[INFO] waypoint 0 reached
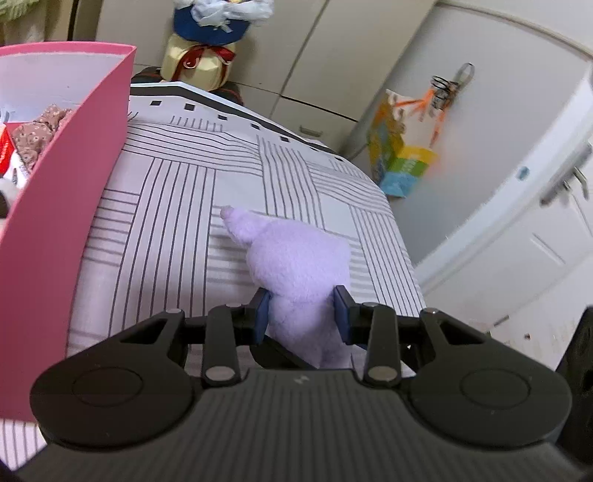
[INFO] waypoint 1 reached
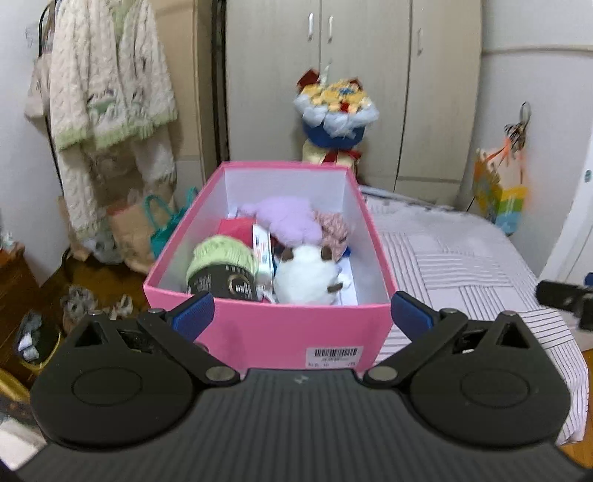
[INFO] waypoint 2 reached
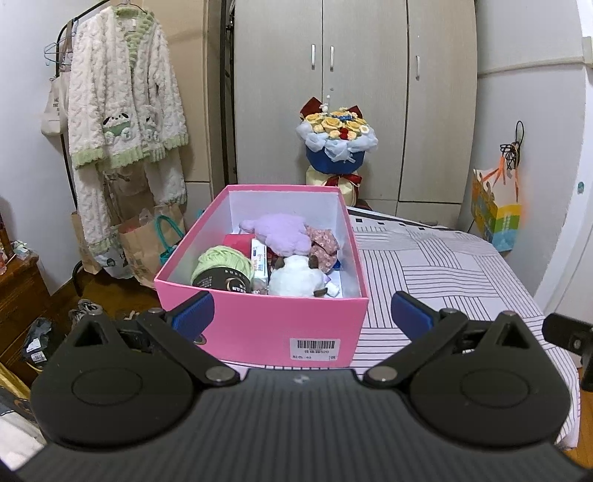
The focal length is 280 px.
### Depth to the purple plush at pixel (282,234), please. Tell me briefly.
37.1 centimeters.

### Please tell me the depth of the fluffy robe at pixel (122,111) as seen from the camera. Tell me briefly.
Roughly 77.2 centimeters from the viewpoint.

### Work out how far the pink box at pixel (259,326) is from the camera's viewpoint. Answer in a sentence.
I'd say 24.8 centimeters.

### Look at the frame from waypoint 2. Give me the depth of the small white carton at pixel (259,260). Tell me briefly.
Roughly 37.2 centimeters.

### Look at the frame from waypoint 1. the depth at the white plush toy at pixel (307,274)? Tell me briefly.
Depth: 28.8 centimeters.

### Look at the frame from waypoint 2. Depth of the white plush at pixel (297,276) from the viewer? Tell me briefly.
Maybe 32.9 centimeters.

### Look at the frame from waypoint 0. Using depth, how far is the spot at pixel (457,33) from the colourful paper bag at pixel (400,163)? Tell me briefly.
Roughly 53.3 centimeters.

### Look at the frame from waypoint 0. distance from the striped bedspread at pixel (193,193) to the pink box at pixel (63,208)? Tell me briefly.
About 14.8 centimeters.

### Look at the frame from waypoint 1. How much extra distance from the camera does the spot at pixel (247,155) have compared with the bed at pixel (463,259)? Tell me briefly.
67.0 centimeters behind.

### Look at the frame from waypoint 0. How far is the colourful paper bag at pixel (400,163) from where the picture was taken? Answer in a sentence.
Its depth is about 65.7 centimeters.

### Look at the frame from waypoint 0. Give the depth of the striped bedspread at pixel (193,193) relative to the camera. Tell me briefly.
About 26.0 centimeters.

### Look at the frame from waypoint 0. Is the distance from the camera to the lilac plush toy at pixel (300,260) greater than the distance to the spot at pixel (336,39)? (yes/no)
No.

